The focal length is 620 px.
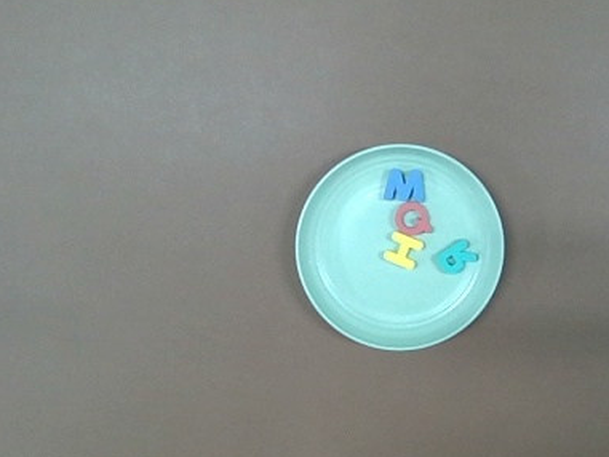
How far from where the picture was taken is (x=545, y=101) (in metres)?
0.577

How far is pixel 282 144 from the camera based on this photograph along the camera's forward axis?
0.617m

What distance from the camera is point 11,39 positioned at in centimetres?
64.1

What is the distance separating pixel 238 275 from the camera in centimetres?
63.8

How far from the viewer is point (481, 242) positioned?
59.1cm

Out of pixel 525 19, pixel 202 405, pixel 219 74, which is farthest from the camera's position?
pixel 202 405

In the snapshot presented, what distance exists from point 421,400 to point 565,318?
0.556 ft

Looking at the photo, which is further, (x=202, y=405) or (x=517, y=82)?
(x=202, y=405)

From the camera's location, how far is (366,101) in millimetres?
601

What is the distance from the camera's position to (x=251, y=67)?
0.613 meters

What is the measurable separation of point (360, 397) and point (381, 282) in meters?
0.126

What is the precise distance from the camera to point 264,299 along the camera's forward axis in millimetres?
638

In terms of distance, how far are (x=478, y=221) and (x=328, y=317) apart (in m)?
0.174

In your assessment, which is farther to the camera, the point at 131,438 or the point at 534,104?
the point at 131,438

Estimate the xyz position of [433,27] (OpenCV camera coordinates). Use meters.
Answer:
(0.122, -0.188, 0.584)

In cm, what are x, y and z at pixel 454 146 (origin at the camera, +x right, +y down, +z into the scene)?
(14.6, -7.9, 59.4)

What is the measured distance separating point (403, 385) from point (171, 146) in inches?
13.22

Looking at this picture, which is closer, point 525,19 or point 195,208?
point 525,19

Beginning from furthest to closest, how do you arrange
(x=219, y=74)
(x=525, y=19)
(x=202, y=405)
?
(x=202, y=405) > (x=219, y=74) > (x=525, y=19)

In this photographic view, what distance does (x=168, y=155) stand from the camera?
24.94 inches

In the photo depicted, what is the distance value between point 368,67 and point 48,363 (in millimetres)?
451

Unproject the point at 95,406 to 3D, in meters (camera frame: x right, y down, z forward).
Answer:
(-0.222, 0.191, 0.677)

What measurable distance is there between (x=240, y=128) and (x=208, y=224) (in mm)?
100
